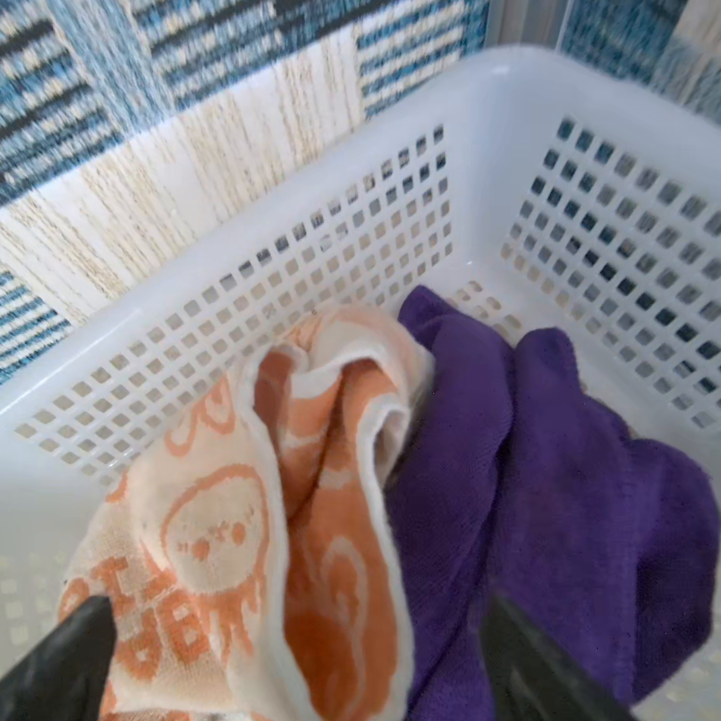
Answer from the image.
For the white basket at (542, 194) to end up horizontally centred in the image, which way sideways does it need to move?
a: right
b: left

b

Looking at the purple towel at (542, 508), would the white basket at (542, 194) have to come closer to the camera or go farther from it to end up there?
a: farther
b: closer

b

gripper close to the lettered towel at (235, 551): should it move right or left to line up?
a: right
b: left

b

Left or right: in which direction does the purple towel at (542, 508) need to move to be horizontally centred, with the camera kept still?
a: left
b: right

a

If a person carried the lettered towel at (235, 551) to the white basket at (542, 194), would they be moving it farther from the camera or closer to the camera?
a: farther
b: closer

a

